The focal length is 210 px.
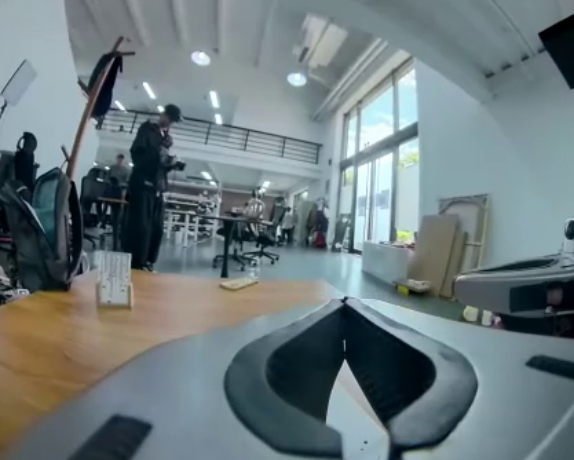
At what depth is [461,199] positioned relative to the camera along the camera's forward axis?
76.80 inches

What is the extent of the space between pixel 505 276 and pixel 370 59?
4894 mm

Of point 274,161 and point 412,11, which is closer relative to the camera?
point 412,11

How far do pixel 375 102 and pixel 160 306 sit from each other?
520.4 centimetres

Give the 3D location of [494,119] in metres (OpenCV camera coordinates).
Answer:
(2.329, -1.229, 1.408)

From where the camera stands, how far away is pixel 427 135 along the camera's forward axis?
2432 mm

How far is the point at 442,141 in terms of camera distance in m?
2.180

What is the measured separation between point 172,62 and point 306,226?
5714mm

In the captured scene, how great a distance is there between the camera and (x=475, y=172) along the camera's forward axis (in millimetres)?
1753

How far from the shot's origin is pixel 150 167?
5.649 ft

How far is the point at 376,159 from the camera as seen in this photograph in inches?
157.72

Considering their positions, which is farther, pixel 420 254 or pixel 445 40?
pixel 420 254

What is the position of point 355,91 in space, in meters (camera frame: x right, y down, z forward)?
(1.531, -3.334, 4.135)

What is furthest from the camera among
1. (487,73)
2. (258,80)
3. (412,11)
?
(258,80)

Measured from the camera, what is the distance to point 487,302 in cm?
10.7

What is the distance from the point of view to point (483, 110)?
4.998 feet

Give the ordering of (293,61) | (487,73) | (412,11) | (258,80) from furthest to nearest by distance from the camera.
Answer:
(258,80) > (293,61) > (487,73) > (412,11)

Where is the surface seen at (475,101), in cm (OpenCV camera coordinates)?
(229.7, -158.7, 160.0)

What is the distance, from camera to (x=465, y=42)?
1029 millimetres

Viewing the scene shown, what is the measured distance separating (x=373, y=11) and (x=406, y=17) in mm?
381

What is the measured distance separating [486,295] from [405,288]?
2538 millimetres

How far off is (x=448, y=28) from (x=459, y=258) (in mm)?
2478

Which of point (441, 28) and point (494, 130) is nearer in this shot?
point (441, 28)
